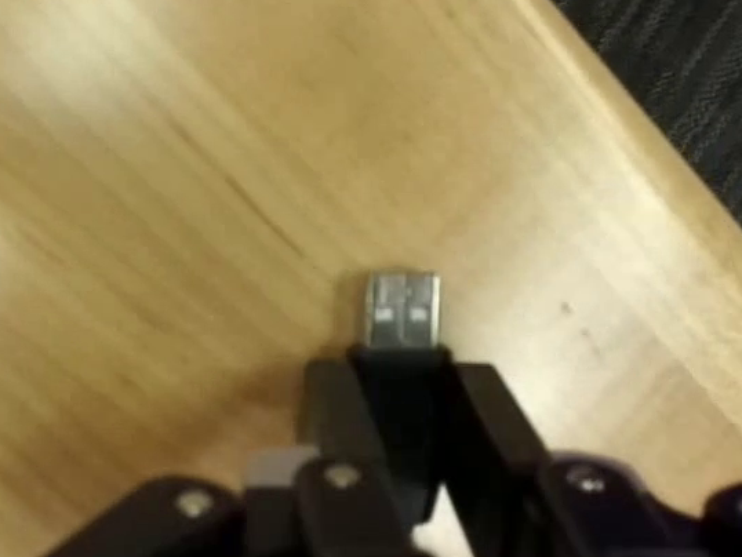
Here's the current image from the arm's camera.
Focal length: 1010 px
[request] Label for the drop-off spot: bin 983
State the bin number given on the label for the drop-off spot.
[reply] Bin 983
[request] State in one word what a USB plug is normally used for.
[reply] Connecting
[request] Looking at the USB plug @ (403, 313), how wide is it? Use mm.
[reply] 13 millimetres
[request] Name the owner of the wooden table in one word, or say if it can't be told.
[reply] Unknown
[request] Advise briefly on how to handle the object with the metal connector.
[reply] Grip gently, avoid bending the connector
